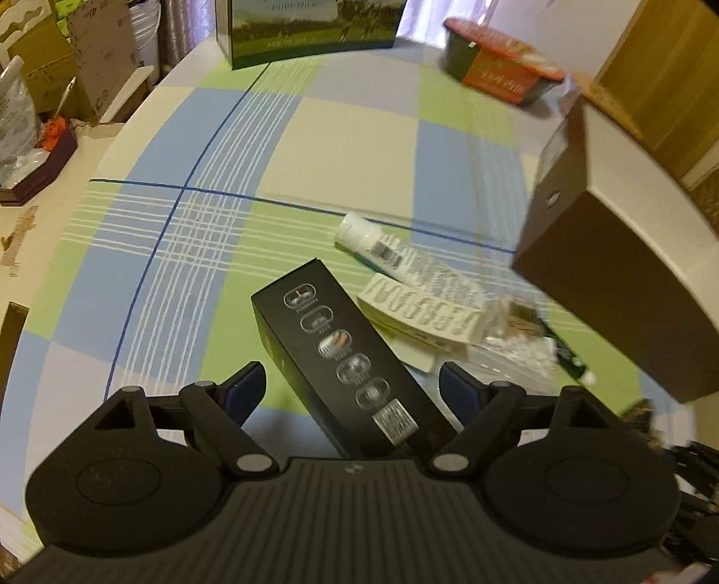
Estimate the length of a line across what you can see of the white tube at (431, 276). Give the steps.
Physical size ≈ 13.5 cm
Edge pixels: (338, 226), (482, 304)
Size in pixels = √((482 - 338)² + (304 - 226)²) = 164 px
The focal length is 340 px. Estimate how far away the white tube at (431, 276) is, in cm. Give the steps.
Depth = focal length × physical size / size in pixels = 340 × 13.5 / 164 = 28.0 cm
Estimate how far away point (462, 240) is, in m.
0.299
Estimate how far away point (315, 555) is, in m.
0.038
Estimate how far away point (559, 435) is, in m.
0.061
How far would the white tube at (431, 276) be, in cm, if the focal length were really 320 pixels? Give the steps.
Depth = focal length × physical size / size in pixels = 320 × 13.5 / 164 = 26.3 cm
